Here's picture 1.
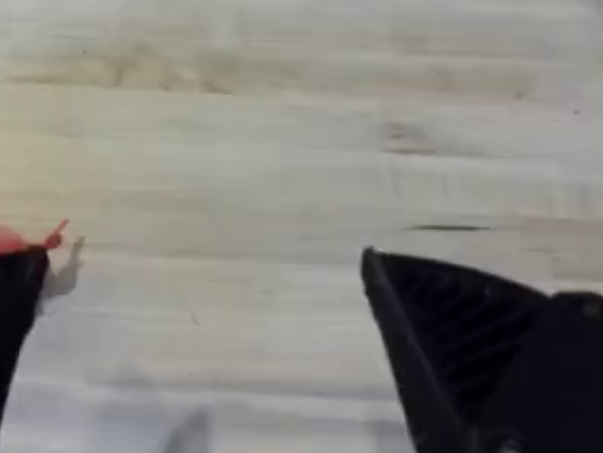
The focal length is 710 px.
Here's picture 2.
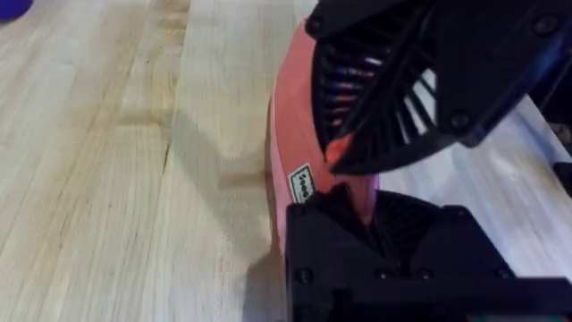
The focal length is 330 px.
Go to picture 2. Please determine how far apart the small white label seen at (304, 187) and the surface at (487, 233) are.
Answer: Somewhere around 19.9 cm.
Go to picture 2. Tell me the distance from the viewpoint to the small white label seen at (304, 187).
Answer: 20.3 cm or so.
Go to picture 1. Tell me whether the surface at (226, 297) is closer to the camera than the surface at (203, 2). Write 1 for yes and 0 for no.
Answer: 1
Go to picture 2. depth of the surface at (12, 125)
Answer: It's roughly 26.4 cm from the lens.
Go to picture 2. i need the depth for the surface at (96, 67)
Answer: Its depth is about 31.3 cm.
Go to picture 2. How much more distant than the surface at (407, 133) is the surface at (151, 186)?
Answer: Something like 13.3 cm.
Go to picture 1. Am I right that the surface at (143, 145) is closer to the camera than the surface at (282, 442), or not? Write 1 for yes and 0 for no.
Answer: 0
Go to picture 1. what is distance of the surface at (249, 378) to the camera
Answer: Approximately 45.6 cm.
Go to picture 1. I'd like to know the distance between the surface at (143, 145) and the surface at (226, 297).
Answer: roughly 13.2 cm
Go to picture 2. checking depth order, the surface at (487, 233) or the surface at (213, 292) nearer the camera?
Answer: The surface at (213, 292) is closer.
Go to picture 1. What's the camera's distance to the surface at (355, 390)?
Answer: Approximately 46.3 cm.
